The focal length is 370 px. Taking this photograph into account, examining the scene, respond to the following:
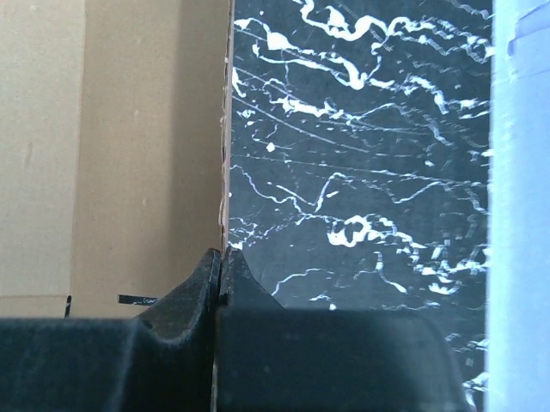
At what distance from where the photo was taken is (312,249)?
0.293m

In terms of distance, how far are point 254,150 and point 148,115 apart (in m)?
0.087

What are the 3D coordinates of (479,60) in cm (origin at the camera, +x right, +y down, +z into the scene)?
(20.6, -14.7, 39.5)

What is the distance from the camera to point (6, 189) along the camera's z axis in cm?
18.8

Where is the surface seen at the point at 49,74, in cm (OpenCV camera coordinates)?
(-12.7, -7.5, 19.9)

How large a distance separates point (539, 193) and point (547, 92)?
0.099m

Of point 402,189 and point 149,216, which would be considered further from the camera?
point 402,189

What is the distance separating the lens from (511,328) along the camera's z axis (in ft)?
1.305

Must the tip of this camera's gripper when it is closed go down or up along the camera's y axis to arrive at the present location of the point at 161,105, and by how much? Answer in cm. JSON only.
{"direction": "up", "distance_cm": 7.6}

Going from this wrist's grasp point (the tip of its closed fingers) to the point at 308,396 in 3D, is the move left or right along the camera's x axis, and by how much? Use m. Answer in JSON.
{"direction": "right", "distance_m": 0.024}

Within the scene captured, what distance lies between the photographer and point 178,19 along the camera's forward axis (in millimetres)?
214

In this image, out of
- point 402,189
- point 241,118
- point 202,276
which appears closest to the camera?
point 202,276

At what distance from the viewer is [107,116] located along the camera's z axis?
20.3cm

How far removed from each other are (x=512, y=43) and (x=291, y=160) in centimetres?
30.2

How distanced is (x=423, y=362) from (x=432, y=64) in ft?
1.260

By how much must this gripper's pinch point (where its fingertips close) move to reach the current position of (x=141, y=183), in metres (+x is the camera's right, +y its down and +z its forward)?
(-0.052, -0.032, 0.052)

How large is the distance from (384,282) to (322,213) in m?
0.089

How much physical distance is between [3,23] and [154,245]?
0.149m

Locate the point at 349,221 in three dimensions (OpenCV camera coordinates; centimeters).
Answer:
(6.0, 1.2, 31.2)

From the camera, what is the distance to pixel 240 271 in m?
0.109

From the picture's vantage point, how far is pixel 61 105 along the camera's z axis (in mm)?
199

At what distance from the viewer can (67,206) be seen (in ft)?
0.641

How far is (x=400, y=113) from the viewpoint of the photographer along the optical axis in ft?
1.117

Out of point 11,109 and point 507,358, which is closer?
point 11,109

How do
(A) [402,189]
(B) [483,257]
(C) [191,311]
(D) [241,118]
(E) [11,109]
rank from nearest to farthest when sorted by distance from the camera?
(C) [191,311] < (E) [11,109] < (D) [241,118] < (A) [402,189] < (B) [483,257]

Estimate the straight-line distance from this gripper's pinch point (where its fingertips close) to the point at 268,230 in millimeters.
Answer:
128

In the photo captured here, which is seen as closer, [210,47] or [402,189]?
[210,47]
